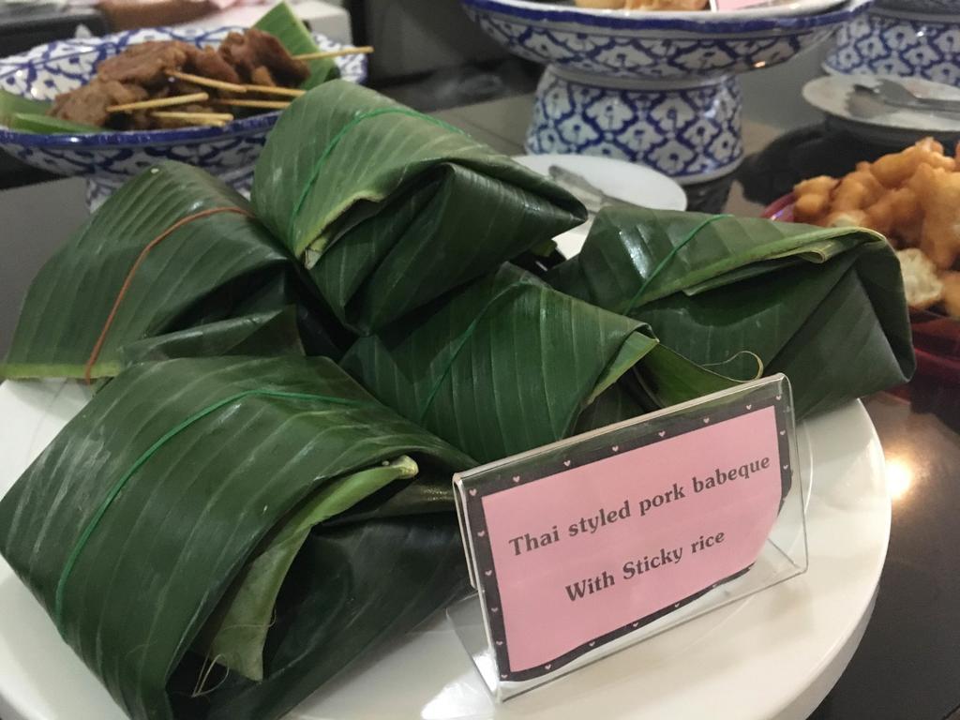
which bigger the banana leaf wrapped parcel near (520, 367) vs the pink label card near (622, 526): The banana leaf wrapped parcel
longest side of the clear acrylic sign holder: 10 cm
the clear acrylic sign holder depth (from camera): 30 cm
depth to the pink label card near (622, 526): 31 cm
